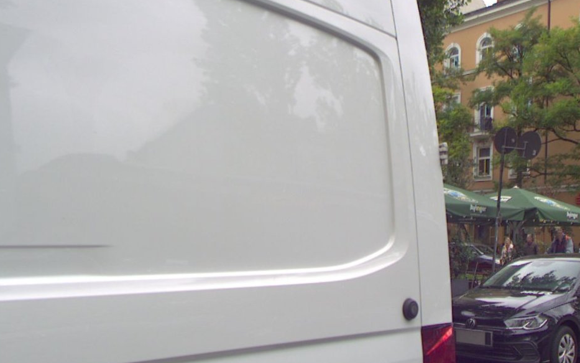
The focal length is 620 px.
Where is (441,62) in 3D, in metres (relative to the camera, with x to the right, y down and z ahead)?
(0.46, -0.34, 1.86)

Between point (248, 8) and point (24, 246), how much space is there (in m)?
0.63

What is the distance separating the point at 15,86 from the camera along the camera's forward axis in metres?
1.10

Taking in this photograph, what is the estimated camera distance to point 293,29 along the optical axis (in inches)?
66.0

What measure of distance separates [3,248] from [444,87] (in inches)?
52.6

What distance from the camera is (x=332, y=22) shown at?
1471mm

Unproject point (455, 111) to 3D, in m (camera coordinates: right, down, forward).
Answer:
(0.53, -0.21, 1.94)

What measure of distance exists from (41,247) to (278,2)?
27.0 inches

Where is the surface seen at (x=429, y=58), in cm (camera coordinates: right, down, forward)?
(41, -34, 180)

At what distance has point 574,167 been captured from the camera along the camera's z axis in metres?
30.5

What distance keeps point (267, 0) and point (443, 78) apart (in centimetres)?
91

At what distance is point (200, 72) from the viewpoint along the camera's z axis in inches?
50.0

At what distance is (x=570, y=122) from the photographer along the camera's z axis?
99.2 feet

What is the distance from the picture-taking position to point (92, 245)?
1309mm

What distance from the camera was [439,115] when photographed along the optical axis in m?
2.08

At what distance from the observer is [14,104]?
1.09 metres

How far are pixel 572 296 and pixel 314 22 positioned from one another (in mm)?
6877
